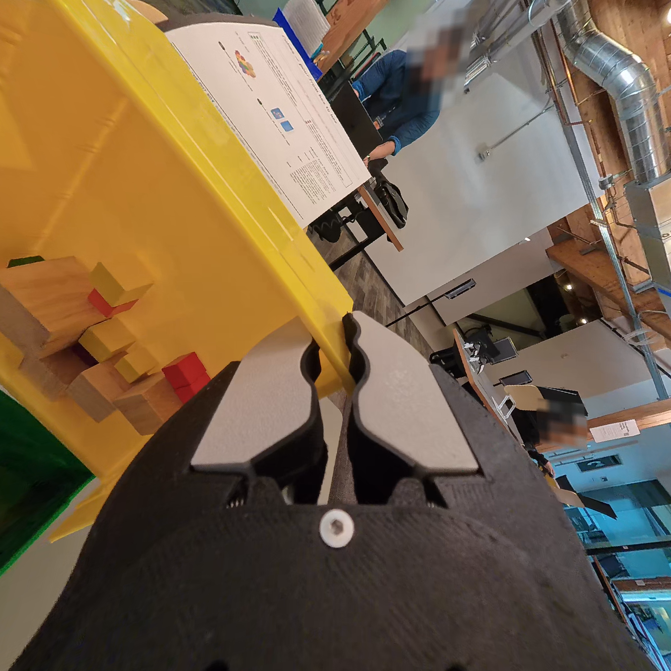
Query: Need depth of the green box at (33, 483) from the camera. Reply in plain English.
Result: The estimated depth of the green box at (33, 483) from the camera is 0.30 m.
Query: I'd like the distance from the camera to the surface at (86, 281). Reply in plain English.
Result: The depth of the surface at (86, 281) is 0.21 m.
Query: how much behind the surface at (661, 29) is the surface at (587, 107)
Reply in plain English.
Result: Taking the surface at (661, 29) as the reference, the surface at (587, 107) is farther away by 0.65 m.
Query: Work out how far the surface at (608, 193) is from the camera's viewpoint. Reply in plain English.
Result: Measured from the camera, the surface at (608, 193) is 2.85 m away.
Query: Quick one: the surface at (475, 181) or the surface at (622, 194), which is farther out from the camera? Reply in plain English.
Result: Of the two, the surface at (622, 194) and the surface at (475, 181), the farther is the surface at (475, 181).
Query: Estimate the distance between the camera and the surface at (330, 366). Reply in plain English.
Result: The camera is separated from the surface at (330, 366) by 0.16 m.
